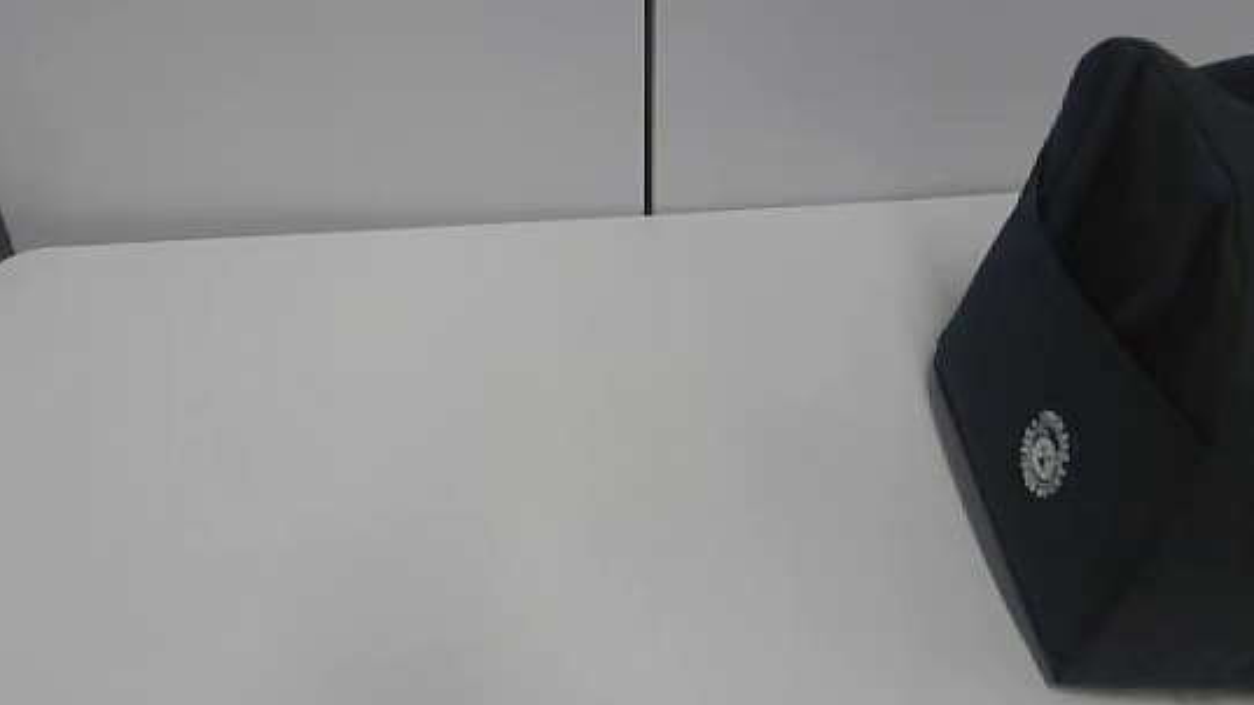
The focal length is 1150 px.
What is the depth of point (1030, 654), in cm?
45.1
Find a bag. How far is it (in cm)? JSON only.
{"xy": [1173, 444], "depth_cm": 36.8}
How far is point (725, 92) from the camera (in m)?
0.681
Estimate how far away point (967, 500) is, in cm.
51.9
